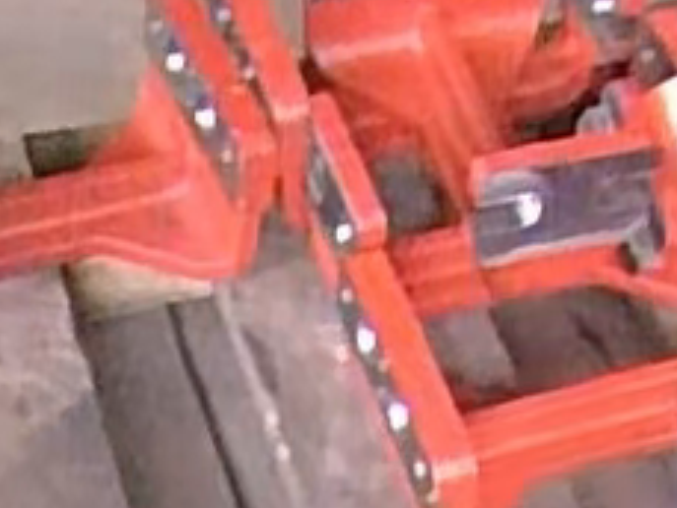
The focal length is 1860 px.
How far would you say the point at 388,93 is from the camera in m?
0.79

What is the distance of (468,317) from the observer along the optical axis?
0.75m

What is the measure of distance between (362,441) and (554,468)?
0.242 ft

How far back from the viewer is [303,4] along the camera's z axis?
759 mm

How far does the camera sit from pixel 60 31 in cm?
104.3

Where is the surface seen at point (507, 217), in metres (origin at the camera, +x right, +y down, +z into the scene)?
(0.060, -0.013, 0.660)

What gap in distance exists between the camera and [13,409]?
70.9 centimetres

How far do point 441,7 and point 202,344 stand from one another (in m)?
0.20

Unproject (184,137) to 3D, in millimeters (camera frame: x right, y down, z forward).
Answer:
(-62, -47, 756)

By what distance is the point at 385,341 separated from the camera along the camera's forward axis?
2.092 ft

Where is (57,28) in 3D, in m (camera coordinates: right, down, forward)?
(-0.155, -0.125, 1.045)

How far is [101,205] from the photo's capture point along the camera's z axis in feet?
2.46

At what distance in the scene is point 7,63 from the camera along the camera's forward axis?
1039mm

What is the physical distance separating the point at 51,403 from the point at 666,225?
24.3 cm

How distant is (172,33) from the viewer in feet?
2.47

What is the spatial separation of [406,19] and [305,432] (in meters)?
0.18

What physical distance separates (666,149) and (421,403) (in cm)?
13.5

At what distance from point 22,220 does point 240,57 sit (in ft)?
0.36
